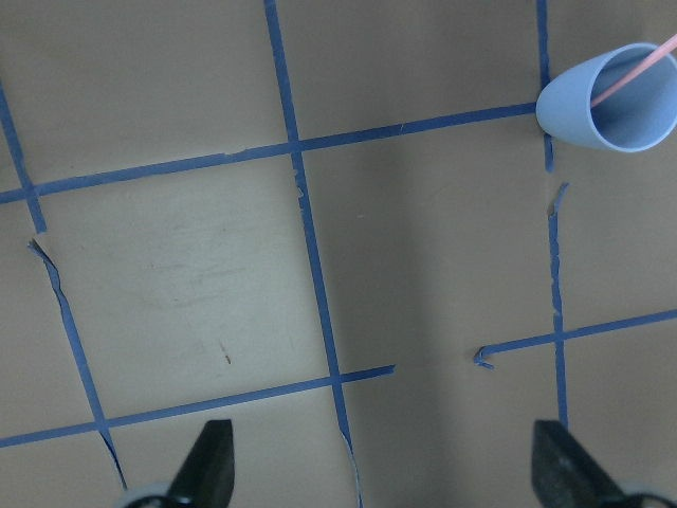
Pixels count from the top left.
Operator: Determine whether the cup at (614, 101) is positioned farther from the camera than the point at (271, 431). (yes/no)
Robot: No.
